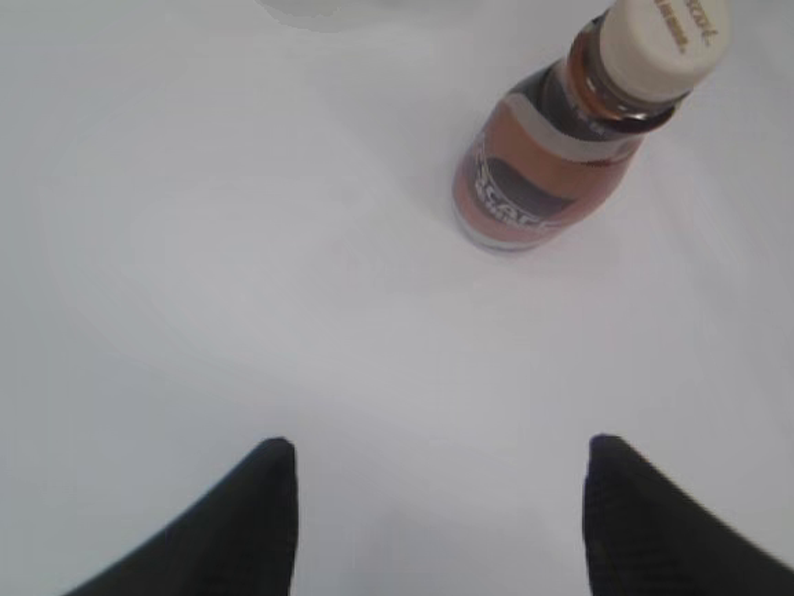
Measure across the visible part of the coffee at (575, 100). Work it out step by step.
Actual size: about 4.2 cm
Opposite edges: (540, 71), (636, 151)
Size in pixels = sqrt((636 - 540)^2 + (151 - 71)^2) = 125 px
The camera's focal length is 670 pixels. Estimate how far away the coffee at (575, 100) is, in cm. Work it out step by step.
Depth = focal length * actual size / size in pixels = 670 * 4.2 / 125 = 22.5 cm
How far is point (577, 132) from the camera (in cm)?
21.3
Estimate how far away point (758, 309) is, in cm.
34.7
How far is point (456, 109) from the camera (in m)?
0.331
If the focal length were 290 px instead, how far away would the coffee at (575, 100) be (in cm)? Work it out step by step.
Depth = focal length * actual size / size in pixels = 290 * 4.2 / 125 = 9.7 cm
